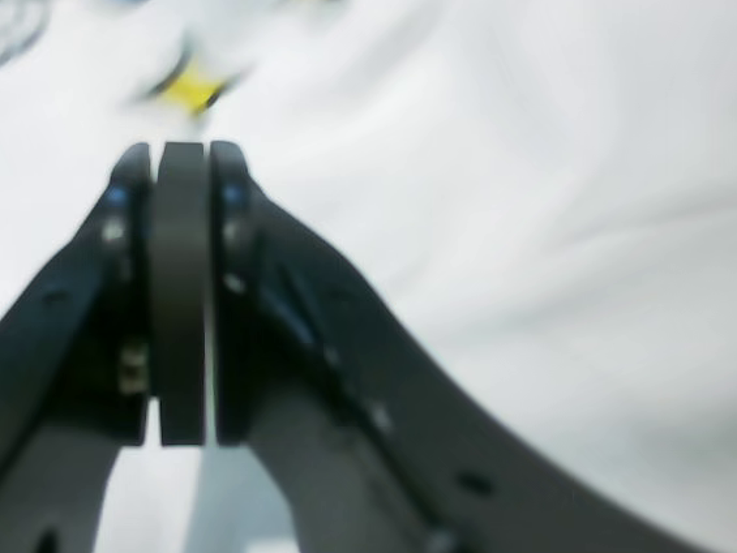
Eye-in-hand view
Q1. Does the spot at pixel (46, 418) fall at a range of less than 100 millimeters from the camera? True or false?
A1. true

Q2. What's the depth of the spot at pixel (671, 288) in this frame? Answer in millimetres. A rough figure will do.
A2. 171 millimeters

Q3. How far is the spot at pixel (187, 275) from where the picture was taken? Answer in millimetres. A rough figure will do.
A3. 93 millimeters

